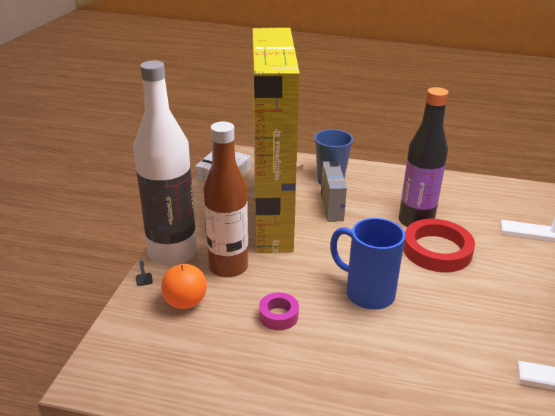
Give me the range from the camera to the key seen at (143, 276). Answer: 88.4 cm.
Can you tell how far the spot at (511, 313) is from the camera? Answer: 83.3 cm.
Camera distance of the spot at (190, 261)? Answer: 92.0 cm.
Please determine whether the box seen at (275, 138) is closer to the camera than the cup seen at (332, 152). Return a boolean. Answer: True
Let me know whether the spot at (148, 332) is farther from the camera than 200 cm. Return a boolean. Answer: False
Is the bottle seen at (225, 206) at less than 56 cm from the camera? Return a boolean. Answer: False
